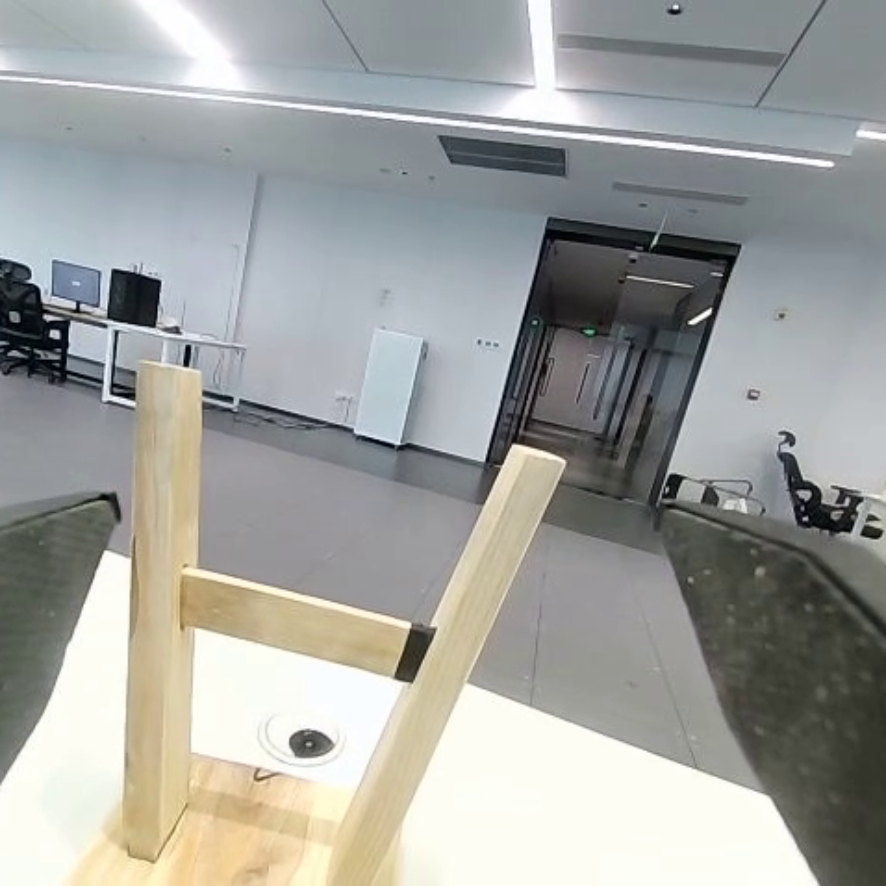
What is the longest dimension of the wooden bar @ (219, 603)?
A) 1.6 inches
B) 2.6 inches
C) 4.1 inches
C

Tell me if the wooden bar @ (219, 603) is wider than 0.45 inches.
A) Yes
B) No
A

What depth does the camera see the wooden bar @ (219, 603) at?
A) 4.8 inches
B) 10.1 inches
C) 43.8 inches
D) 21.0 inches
B

